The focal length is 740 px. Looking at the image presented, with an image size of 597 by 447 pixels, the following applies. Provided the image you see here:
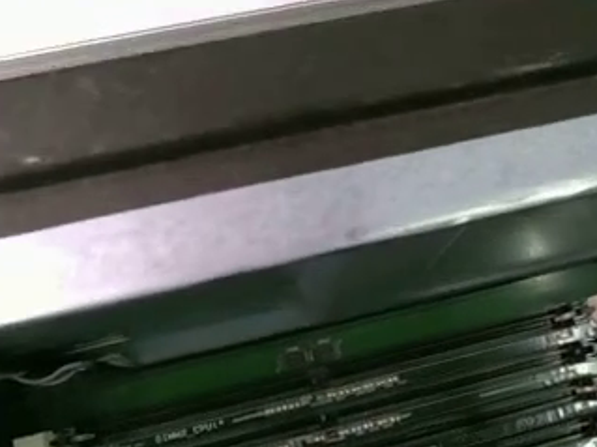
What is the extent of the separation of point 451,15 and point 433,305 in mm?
151

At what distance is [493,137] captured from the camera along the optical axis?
0.059 metres

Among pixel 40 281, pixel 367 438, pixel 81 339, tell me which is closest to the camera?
pixel 40 281

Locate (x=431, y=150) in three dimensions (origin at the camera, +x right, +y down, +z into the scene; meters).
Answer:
(0.011, -0.006, 0.059)

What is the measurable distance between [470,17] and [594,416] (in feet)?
0.542

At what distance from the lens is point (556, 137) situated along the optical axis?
0.194 ft

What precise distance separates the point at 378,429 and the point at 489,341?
1.53 inches

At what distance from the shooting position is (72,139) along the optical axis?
0.058 meters

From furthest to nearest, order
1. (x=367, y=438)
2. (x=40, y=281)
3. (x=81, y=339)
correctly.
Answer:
(x=367, y=438)
(x=81, y=339)
(x=40, y=281)

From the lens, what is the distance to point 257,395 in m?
0.200

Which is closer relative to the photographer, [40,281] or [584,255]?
[40,281]

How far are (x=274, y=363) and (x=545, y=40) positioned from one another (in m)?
0.154

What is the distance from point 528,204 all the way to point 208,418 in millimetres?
156

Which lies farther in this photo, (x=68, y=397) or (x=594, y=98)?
(x=68, y=397)

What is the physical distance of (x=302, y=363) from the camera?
20.2 centimetres

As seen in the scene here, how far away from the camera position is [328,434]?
0.196 meters

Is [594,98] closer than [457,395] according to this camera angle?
Yes

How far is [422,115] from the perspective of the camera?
0.060m

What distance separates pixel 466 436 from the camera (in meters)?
0.195

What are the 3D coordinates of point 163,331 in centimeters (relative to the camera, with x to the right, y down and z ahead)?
(-3.0, 2.5, 17.4)

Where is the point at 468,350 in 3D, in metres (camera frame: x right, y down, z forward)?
(0.047, 0.035, 0.200)

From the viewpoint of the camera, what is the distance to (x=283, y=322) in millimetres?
191
